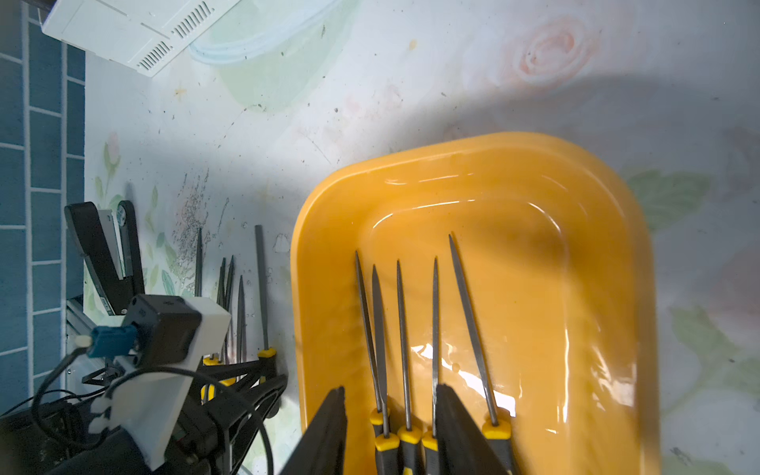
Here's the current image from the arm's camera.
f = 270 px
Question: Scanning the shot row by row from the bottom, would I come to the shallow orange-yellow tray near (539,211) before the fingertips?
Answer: No.

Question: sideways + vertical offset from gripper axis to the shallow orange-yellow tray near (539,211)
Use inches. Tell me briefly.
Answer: You'd move 3.6 in to the right and 1.4 in up.

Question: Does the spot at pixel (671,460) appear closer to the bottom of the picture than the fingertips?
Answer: Yes.

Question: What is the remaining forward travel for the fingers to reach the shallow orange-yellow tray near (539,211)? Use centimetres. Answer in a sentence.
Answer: The along-axis distance from the fingertips to the shallow orange-yellow tray near (539,211) works out to 8.7 cm.

